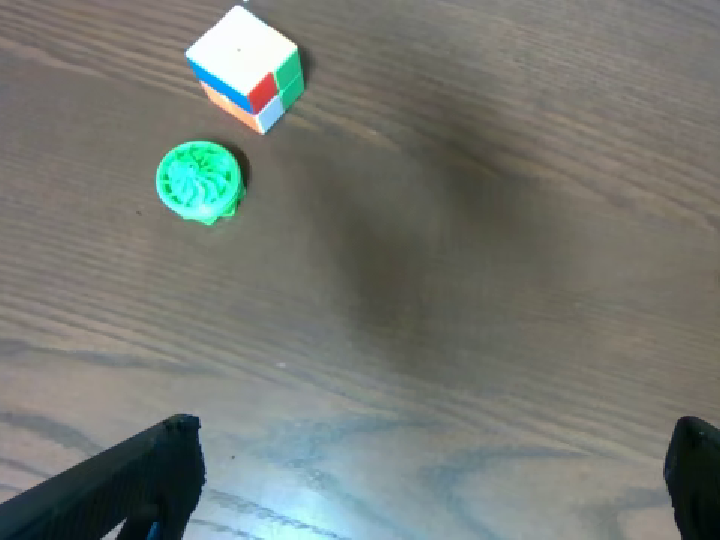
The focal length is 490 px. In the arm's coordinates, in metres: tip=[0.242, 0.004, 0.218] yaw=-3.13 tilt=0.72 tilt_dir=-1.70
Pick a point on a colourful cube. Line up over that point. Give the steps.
Colourful cube: at (242, 57)
Going straight down, the gripper lands at: (380, 413)
Offset right in the image: about -0.097 m
Offset up in the image: about 0.216 m
Image right, in the arm's axes = (cos(yaw), sin(yaw)) = (cos(-3.13), sin(-3.13)) = (-1.000, -0.012)
Image up, in the arm's axes = (-sin(yaw), cos(yaw)) = (0.012, -1.000)
Move = offset right * image right + offset up * image up = -0.097 * (-1.000, -0.012) + 0.216 * (0.012, -1.000) = (0.100, -0.215) m
New position = tip + move = (0.242, 0.004) + (0.100, -0.215) = (0.342, -0.211) m
Distance to move = sqrt(0.100^2 + (-0.215)^2) = 0.237 m
Lined up already (within 0.02 m)? 0.237 >= 0.02, so no
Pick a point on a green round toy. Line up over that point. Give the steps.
Green round toy: at (200, 185)
Going straight down, the gripper lands at: (380, 413)
Offset right in the image: about -0.121 m
Offset up in the image: about 0.140 m
Image right, in the arm's axes = (cos(yaw), sin(yaw)) = (cos(-3.13), sin(-3.13)) = (-1.000, -0.012)
Image up, in the arm's axes = (-sin(yaw), cos(yaw)) = (0.012, -1.000)
Move = offset right * image right + offset up * image up = -0.121 * (-1.000, -0.012) + 0.140 * (0.012, -1.000) = (0.123, -0.139) m
New position = tip + move = (0.242, 0.004) + (0.123, -0.139) = (0.365, -0.135) m
Distance to move = sqrt(0.123^2 + (-0.139)^2) = 0.186 m
Lined up already (within 0.02 m)? 0.186 >= 0.02, so no
